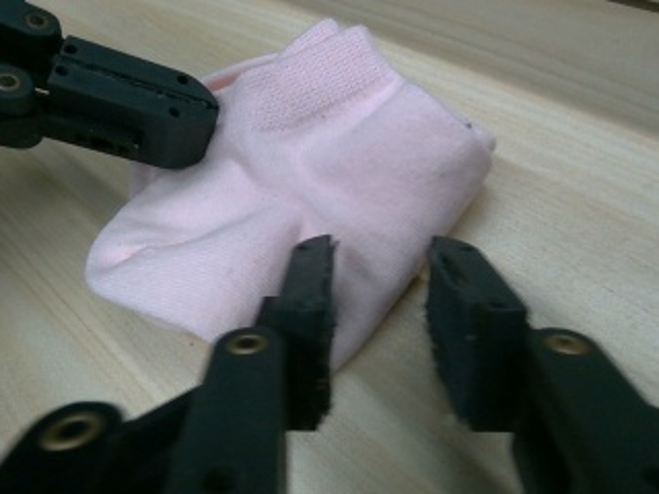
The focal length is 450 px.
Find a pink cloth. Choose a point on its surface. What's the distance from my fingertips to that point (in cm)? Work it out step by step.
Where the fingertips would meet: at (378, 272), depth ≈ 11.2 cm
Pink cloth: at (344, 159), depth ≈ 9.7 cm
Forward = object depth - fingertip depth = 9.7 - 11.2 = -1.5 cm
Right of the fingertips ≈ -0.8 cm
Down from the fingertips ≈ -2.5 cm
Straight-line distance = sqrt(forward^2 + right^2 + down^2) = sqrt((-1.5)^2 + (-0.8)^2 + (-2.5)^2) = 3.0 cm
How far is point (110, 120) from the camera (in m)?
0.11
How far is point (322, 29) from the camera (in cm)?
11.2
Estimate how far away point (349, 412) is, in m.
0.11
